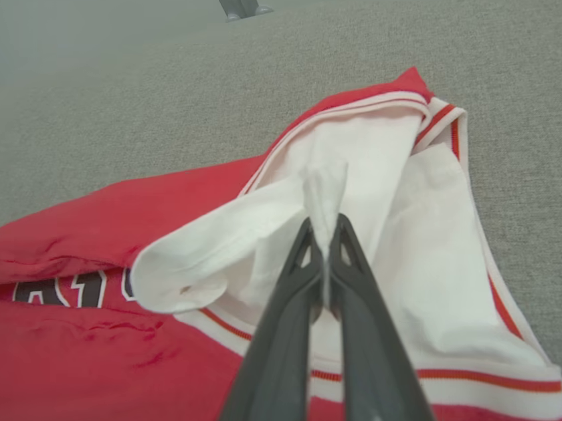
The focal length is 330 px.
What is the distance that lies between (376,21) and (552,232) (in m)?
0.215

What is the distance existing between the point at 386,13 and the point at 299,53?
0.083 m

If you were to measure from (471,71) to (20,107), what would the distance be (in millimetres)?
474

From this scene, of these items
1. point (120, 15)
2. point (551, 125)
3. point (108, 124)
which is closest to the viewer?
point (551, 125)

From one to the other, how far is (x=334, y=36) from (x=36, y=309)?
0.949 feet

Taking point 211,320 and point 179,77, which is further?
point 179,77

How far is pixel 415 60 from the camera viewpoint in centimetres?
22.2

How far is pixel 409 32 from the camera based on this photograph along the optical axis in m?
0.241

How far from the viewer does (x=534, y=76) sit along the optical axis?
0.599ft

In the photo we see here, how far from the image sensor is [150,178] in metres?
0.236

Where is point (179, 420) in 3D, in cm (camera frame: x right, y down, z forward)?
(-4.4, 9.1, 14.9)

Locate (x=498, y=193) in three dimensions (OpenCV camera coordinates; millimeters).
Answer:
(109, -8, 157)

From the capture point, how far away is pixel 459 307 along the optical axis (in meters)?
0.121

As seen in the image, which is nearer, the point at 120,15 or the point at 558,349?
the point at 558,349

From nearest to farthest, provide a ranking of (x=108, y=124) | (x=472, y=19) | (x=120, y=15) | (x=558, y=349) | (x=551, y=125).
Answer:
1. (x=558, y=349)
2. (x=551, y=125)
3. (x=472, y=19)
4. (x=108, y=124)
5. (x=120, y=15)

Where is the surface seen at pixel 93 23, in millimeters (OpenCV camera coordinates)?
(-410, -410, 735)

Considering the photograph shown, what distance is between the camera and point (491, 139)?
0.563 feet

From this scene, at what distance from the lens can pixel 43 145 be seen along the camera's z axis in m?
0.327

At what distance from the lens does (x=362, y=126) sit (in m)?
0.132

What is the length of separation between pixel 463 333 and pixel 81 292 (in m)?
0.209

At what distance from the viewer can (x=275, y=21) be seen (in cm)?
32.1

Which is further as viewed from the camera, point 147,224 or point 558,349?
point 147,224

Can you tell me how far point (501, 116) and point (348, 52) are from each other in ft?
0.410
